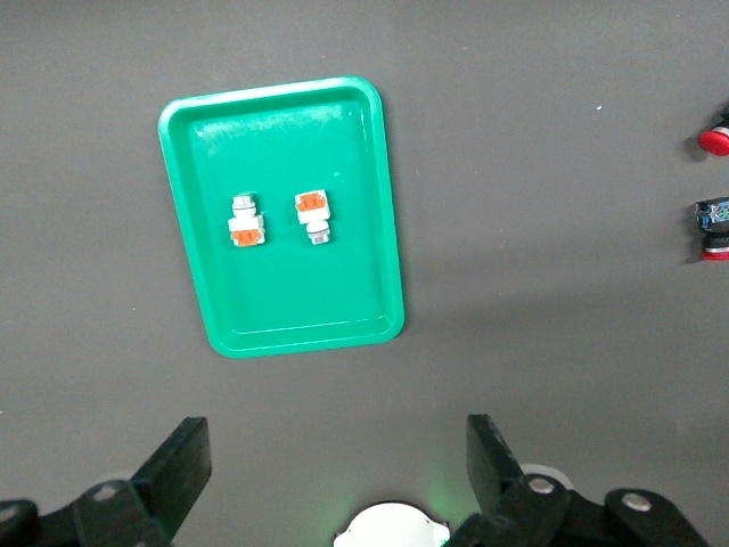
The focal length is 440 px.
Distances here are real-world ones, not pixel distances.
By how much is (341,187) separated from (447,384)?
0.317 meters

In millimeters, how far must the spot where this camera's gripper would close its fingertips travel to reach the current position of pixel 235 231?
431

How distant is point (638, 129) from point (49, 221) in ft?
2.486

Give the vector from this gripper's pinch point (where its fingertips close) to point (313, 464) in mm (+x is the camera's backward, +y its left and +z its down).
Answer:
(-515, 73, 225)

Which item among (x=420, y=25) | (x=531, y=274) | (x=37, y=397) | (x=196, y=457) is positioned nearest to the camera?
(x=196, y=457)

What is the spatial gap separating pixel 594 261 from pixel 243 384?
1.697ft

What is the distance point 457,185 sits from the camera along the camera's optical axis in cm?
55.8

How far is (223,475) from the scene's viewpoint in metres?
0.687

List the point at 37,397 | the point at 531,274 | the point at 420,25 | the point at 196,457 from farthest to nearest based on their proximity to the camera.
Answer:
1. the point at 37,397
2. the point at 531,274
3. the point at 420,25
4. the point at 196,457

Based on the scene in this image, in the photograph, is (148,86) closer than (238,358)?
Yes

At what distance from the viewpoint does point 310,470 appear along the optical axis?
2.241 ft

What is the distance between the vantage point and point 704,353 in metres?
0.624

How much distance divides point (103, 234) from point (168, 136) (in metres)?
0.170

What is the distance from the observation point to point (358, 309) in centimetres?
60.4

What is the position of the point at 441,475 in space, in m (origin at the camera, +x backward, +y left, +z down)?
(-0.685, -0.114, 0.308)

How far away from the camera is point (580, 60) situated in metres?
0.516

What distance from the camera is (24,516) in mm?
97

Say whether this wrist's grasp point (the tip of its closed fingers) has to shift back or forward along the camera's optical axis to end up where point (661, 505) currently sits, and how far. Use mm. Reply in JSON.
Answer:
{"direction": "back", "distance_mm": 69}

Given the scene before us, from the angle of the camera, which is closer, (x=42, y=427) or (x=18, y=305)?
(x=18, y=305)

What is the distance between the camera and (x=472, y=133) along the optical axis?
54.0cm

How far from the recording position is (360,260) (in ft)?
1.920

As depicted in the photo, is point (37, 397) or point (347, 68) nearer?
point (347, 68)

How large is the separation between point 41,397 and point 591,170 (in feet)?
2.725

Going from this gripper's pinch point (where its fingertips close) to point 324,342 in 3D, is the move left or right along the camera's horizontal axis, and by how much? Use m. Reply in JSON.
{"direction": "left", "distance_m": 0.048}

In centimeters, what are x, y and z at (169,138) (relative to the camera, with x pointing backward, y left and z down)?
(-51.5, 23.4, -16.4)

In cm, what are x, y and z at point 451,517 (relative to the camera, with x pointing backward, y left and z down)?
(-71.0, -13.5, 38.8)

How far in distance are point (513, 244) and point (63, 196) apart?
58.6 centimetres
